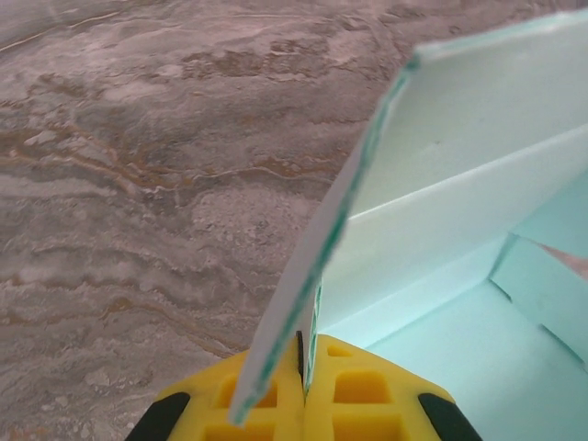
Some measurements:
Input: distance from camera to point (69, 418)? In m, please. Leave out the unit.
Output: 0.156
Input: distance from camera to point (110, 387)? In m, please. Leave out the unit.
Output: 0.164
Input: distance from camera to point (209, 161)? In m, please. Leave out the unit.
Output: 0.227
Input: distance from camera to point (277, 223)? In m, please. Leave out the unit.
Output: 0.217
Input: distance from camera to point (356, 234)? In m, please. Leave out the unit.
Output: 0.087
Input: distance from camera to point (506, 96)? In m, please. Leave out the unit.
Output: 0.065
